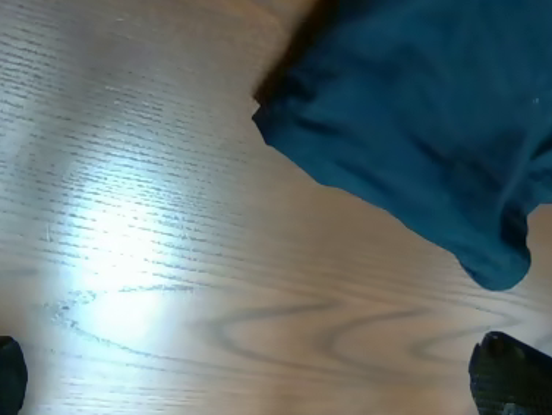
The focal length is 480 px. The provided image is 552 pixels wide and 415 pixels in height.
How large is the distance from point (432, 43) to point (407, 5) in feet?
0.098

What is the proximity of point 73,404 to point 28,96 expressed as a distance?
0.828 ft

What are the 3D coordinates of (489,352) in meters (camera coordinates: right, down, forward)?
(0.040, 0.027, 0.093)

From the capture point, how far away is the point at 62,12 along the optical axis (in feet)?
0.710

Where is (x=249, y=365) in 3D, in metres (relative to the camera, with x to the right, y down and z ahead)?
(-0.022, 0.129, 0.394)

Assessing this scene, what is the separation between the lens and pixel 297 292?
361 millimetres

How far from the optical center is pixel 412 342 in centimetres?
43.1

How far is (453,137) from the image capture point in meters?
0.307

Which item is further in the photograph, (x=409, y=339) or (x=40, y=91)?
(x=409, y=339)

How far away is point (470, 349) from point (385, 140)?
27.3 cm

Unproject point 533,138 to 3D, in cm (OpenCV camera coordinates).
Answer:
(17.3, -4.7, 32.7)

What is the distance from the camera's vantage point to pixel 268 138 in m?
0.274

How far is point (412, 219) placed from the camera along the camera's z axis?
32.1cm

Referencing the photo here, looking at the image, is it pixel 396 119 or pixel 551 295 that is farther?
pixel 551 295

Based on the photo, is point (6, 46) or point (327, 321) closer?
point (6, 46)

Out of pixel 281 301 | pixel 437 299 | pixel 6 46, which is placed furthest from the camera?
pixel 437 299

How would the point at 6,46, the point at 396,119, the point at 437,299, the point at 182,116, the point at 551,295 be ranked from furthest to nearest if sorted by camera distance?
the point at 551,295 → the point at 437,299 → the point at 396,119 → the point at 182,116 → the point at 6,46

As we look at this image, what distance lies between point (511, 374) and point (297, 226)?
242 mm

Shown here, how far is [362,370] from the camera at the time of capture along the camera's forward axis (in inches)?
17.16

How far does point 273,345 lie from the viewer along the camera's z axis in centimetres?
38.7

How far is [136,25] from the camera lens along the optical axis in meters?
0.229

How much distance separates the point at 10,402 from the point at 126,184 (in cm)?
19.7

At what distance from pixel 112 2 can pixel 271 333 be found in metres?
0.264
